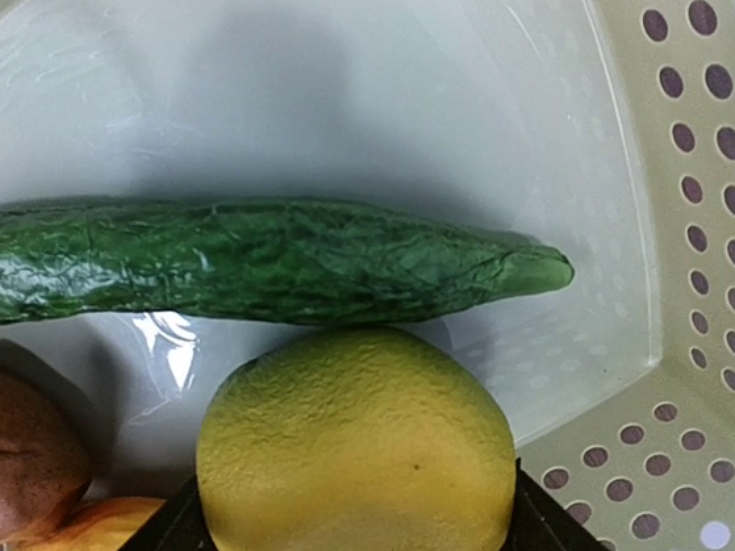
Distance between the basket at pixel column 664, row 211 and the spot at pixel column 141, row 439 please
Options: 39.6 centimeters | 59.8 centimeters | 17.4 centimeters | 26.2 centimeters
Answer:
17.4 centimeters
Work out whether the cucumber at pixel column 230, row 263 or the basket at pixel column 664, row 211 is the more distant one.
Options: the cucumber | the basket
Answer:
the basket
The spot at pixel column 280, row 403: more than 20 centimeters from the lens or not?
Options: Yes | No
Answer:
No
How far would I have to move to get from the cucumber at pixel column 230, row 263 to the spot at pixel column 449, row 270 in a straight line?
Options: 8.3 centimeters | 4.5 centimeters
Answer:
4.5 centimeters
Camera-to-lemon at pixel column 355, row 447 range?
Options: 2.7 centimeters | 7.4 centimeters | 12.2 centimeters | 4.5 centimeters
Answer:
7.4 centimeters
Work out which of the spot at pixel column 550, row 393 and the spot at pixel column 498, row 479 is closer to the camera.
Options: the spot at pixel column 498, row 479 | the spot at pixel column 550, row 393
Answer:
the spot at pixel column 498, row 479
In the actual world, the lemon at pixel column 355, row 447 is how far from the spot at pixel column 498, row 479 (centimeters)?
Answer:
3.0 centimeters
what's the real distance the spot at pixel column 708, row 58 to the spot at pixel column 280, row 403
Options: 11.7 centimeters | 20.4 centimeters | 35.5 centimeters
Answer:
11.7 centimeters
